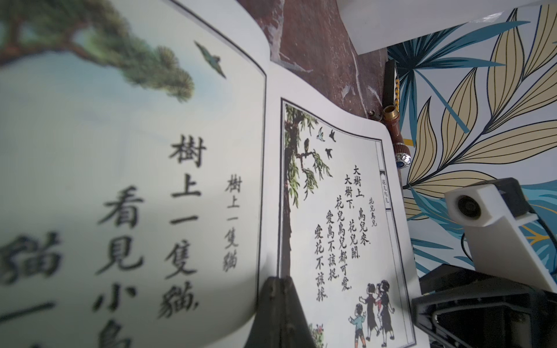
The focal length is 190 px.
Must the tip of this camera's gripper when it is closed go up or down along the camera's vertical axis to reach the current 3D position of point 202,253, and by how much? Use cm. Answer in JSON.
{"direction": "up", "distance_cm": 2.4}

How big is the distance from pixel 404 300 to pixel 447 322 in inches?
1.13

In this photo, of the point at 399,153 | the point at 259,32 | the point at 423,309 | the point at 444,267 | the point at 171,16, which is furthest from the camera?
the point at 399,153

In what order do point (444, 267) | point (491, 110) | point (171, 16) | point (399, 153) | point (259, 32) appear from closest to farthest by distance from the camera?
point (171, 16) < point (259, 32) < point (444, 267) < point (399, 153) < point (491, 110)

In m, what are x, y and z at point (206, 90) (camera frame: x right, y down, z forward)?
(-0.028, -0.030, 0.076)

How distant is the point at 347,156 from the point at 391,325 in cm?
13.3

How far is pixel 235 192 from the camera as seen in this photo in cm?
8.3

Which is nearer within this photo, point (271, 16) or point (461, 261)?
point (271, 16)

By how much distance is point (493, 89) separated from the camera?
43.6 centimetres

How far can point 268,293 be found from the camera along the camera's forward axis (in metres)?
0.080

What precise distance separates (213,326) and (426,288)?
198mm

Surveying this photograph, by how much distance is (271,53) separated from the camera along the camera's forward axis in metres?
0.119

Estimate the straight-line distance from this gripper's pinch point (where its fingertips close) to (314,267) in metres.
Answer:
0.036

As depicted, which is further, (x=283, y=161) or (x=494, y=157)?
(x=494, y=157)

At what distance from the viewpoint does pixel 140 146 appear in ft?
0.189

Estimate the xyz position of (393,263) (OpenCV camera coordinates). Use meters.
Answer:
(0.105, 0.076, 0.177)

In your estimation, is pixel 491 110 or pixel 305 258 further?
pixel 491 110

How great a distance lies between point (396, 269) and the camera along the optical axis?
17.6cm

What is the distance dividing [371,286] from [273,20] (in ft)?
0.637

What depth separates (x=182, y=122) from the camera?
0.068 meters

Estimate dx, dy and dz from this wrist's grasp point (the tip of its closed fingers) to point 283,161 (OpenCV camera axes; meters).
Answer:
(0.003, -0.057, 0.016)

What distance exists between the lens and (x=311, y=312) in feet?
0.377

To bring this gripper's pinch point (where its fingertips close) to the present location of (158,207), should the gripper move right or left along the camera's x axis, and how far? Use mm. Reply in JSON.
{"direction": "left", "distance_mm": 37}

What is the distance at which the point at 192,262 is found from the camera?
0.065 m

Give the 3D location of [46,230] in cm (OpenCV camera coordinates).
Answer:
(-5.1, 1.2, 4.3)

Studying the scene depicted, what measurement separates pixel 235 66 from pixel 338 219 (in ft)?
0.381

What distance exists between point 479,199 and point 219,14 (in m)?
0.230
